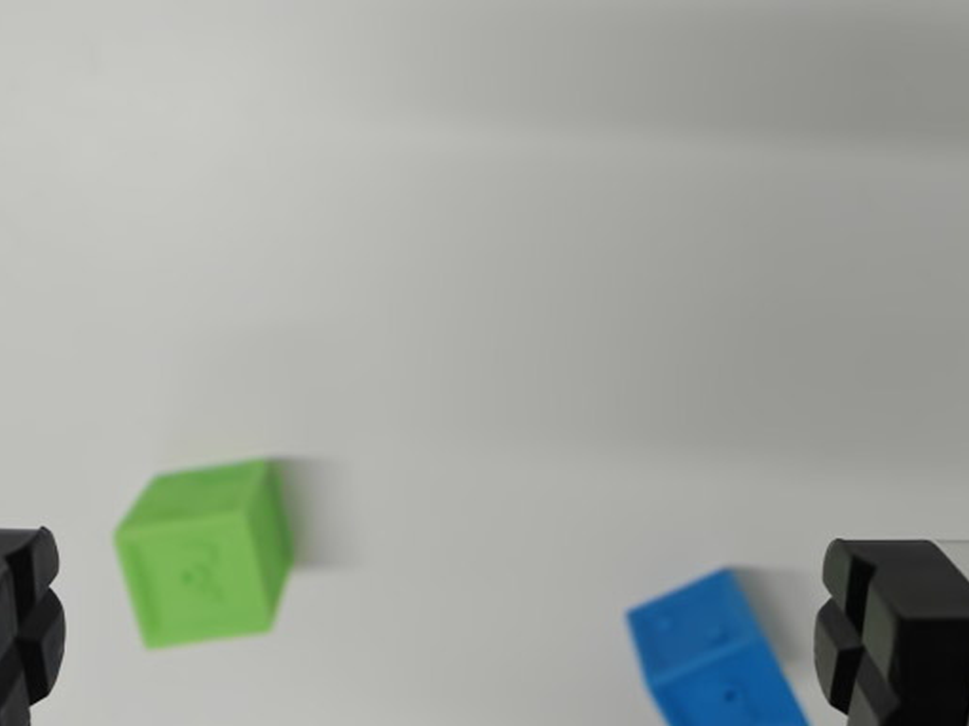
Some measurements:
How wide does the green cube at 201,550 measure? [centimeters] About 7.6 cm.
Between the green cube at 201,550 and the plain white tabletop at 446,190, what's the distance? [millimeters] About 177 mm.
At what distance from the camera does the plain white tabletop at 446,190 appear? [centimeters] About 40.0 cm.
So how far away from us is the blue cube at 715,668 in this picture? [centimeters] About 40.5 cm.
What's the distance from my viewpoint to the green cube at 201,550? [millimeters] About 389 mm.
